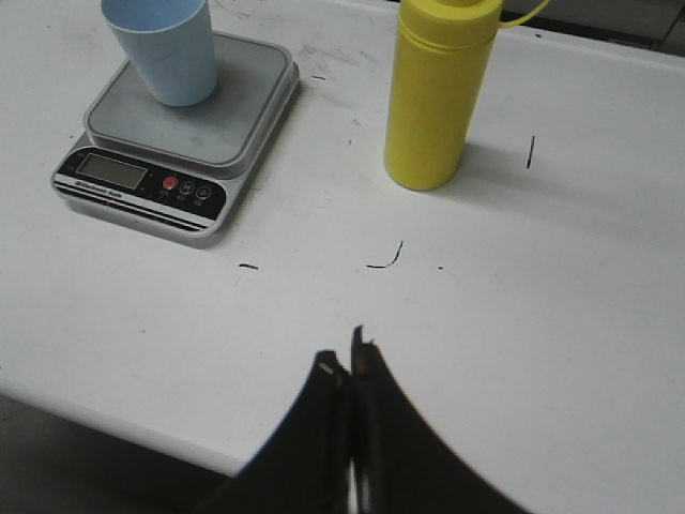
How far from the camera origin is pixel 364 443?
0.266ft

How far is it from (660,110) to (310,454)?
0.536m

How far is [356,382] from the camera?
0.312 feet

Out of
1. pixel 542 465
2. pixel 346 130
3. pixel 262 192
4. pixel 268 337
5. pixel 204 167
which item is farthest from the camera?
pixel 346 130

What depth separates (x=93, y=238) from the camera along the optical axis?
0.421 m

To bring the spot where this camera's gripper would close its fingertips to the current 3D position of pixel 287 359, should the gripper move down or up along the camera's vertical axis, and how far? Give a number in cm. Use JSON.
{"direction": "down", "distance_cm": 4.9}

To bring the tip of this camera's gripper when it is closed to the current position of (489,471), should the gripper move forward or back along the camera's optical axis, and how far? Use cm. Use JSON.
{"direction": "forward", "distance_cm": 21.7}

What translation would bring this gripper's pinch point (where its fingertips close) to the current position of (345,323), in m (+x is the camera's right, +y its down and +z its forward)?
(0.001, 0.026, 0.268)

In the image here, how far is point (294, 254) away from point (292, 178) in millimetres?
75

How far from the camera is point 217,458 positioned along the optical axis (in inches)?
13.32

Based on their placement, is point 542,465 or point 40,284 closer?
point 542,465

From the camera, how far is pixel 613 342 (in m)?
0.376

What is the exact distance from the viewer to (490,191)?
1.459ft

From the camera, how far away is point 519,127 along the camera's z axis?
0.480 metres

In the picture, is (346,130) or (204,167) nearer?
(204,167)

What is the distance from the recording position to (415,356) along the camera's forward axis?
1.221 feet

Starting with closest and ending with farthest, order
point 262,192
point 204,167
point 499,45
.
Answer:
point 204,167
point 262,192
point 499,45

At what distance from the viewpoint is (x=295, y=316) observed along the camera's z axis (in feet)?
1.271

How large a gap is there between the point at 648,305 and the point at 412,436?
381mm

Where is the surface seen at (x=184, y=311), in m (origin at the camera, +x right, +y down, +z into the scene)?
(-0.114, 0.049, 0.388)

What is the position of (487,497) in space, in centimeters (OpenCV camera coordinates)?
(1.7, 3.0, 6.3)

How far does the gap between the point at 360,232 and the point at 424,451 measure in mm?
352

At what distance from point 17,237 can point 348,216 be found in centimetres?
26.2

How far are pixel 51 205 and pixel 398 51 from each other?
0.304 metres

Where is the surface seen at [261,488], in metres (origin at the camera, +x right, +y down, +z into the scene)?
(-0.010, 0.030, 0.066)

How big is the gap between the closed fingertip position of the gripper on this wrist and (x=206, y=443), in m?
0.260

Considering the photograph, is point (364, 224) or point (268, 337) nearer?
point (268, 337)
